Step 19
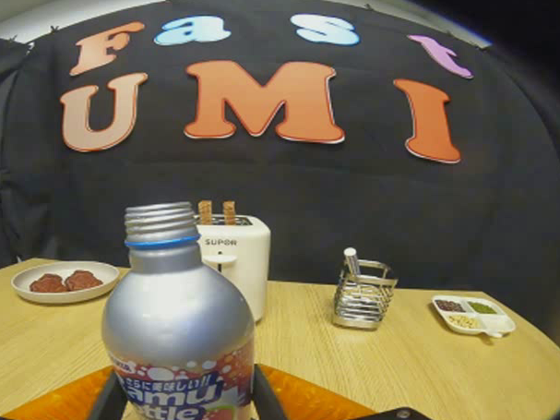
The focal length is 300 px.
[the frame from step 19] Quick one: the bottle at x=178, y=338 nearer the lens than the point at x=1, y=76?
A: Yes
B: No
A
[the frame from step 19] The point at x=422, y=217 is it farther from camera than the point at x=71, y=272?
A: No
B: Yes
B
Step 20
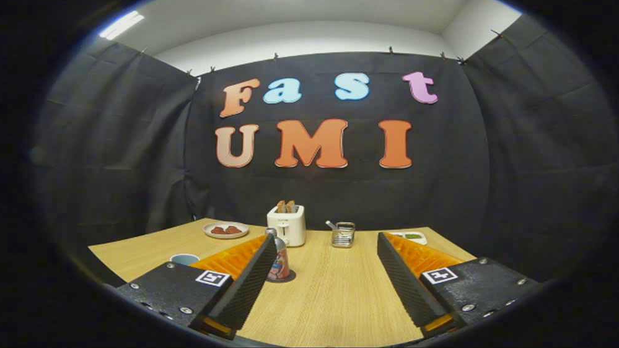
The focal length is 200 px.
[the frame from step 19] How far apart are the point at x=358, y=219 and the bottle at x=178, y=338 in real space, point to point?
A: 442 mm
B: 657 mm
B
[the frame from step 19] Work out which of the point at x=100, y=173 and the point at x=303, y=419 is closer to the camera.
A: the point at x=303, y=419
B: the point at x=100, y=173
A
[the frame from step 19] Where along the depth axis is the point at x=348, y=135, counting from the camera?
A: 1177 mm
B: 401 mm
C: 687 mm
C
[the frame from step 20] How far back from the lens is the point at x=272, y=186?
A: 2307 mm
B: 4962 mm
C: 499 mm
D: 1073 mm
D
